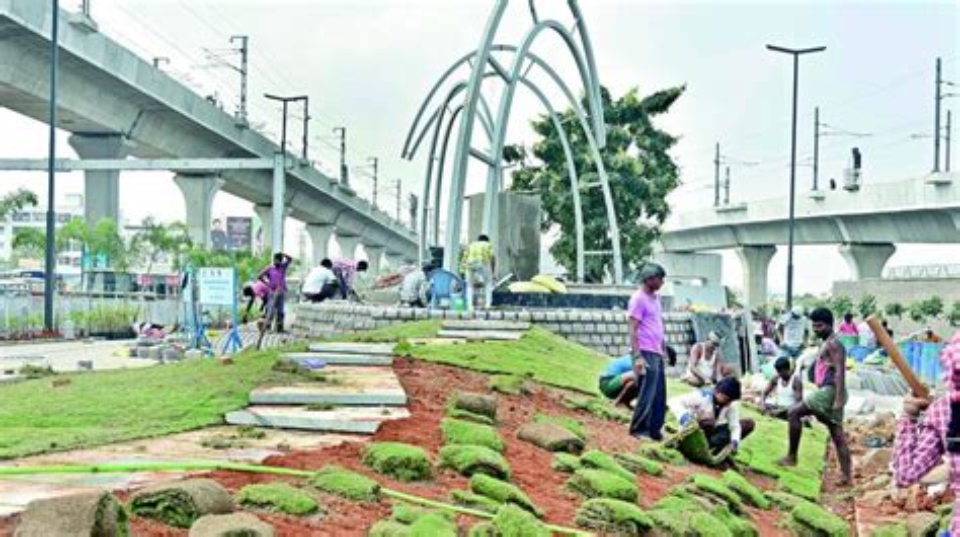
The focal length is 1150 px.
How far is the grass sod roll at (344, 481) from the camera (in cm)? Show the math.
Endpoints: (312, 475), (380, 495)
True span ≈ 39.9 cm
Span in pixels = √((380 − 312)² + (495 − 475)²) = 71 px
Depth = focal length × true span / span in pixels = 1150 × 39.9 / 71 = 646.3 cm
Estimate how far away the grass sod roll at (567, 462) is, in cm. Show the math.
Endpoints: (551, 460), (583, 466)
True span ≈ 24.5 cm
Span in pixels = √((583 − 551)² + (466 − 460)²) = 33 px
Depth = focal length × true span / span in pixels = 1150 × 24.5 / 33 = 853.8 cm
